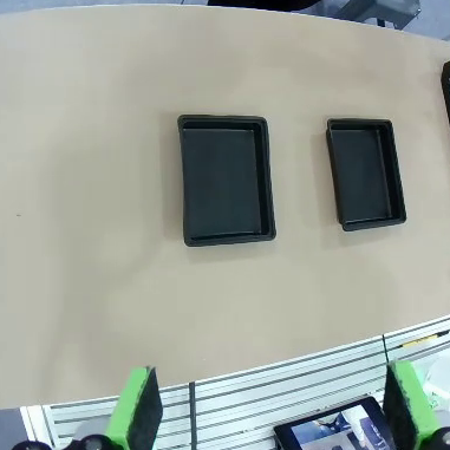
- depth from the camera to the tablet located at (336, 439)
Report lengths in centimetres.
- Depth: 79.4 centimetres.
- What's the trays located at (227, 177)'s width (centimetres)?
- That'd be about 13.0 centimetres.
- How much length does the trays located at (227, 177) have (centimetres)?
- About 19.1 centimetres, I think.
